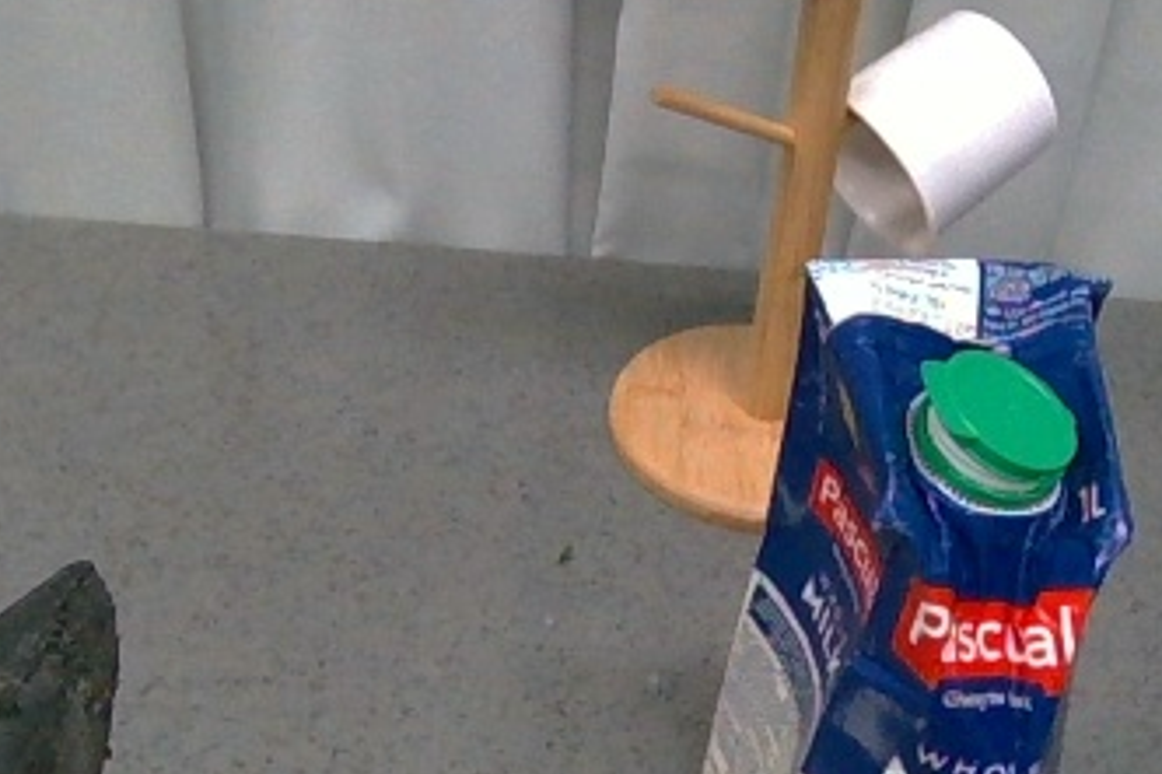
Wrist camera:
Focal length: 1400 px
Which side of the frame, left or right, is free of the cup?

left

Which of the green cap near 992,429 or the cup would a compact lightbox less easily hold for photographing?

the cup

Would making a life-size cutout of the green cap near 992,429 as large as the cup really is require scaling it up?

yes

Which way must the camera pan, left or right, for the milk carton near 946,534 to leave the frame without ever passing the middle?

left

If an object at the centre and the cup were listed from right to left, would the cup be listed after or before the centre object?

before

